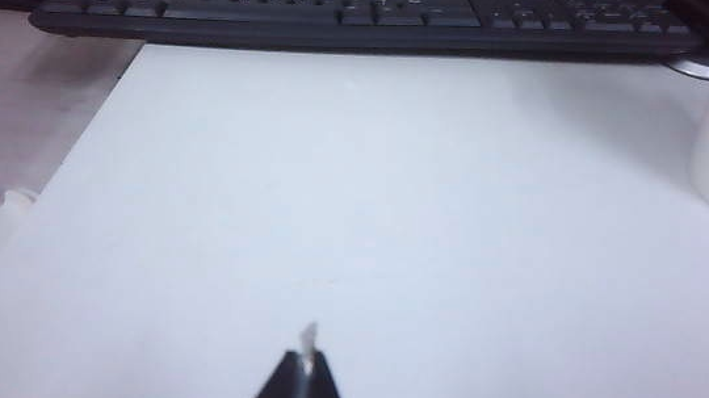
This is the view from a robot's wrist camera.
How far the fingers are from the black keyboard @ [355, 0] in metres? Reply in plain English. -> 0.35 m, roughly.
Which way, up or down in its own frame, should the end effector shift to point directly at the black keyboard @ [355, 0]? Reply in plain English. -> It's down.
